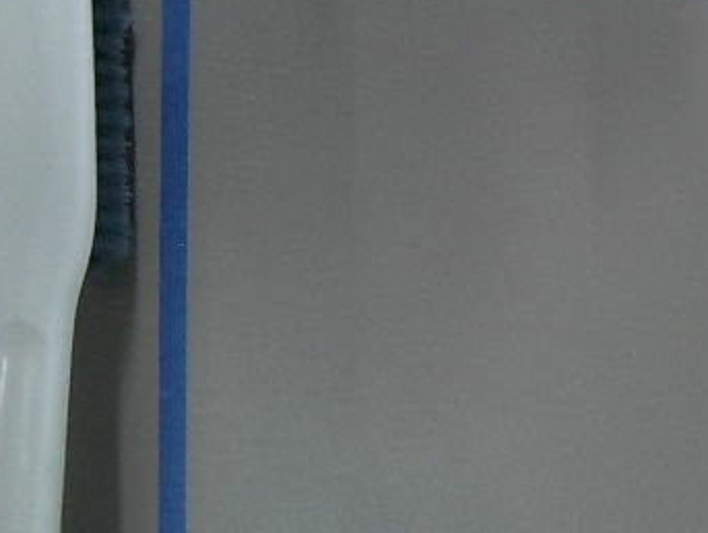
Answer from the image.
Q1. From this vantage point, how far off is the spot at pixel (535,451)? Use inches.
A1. 14.2 in.

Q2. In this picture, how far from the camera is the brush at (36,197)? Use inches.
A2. 12.4 in.

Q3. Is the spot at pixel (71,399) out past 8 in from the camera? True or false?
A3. True.

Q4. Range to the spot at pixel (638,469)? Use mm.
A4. 360 mm.

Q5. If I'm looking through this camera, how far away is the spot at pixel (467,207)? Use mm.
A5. 354 mm.

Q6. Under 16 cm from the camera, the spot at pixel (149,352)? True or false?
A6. False.

